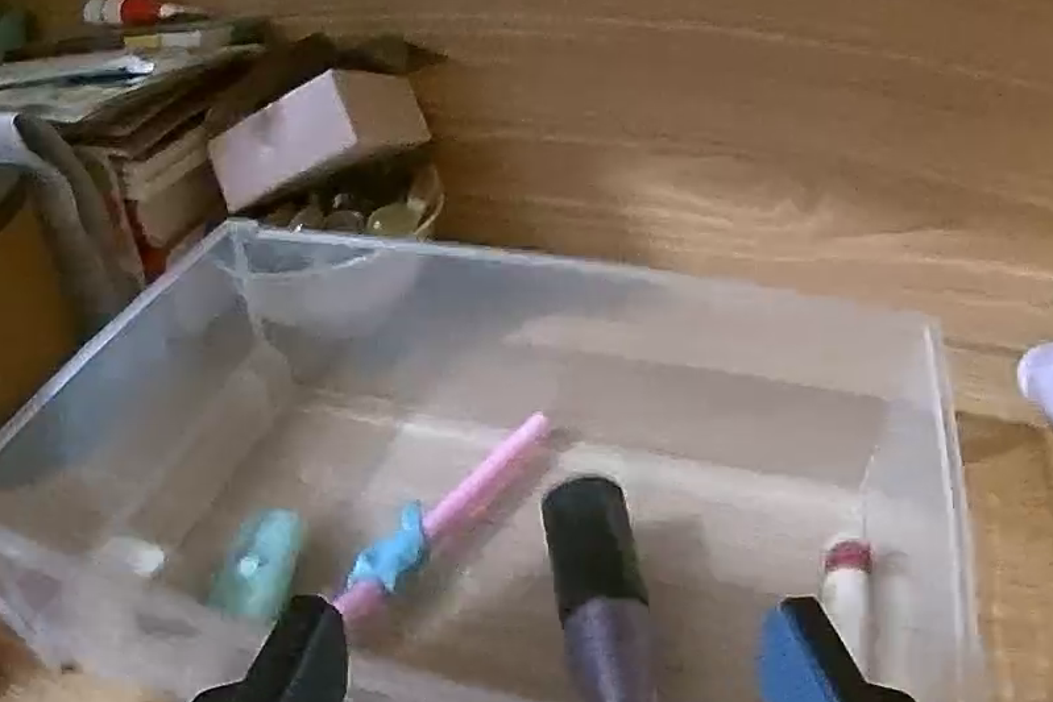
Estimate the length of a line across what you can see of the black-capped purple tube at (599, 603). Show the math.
True span ≈ 2.5 cm
Endpoints: (558, 611), (648, 595)
Span in pixels = √((648 - 558)² + (611 - 595)²) = 91 px
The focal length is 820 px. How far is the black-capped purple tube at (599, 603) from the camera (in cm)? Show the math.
Depth = focal length · true span / span in pixels = 820 · 2.5 / 91 = 22.5 cm
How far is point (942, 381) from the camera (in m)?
0.21
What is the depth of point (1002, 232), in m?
0.31
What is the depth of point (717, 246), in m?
0.36
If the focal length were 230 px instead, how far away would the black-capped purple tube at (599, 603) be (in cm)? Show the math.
Depth = focal length · true span / span in pixels = 230 · 2.5 / 91 = 6.3 cm
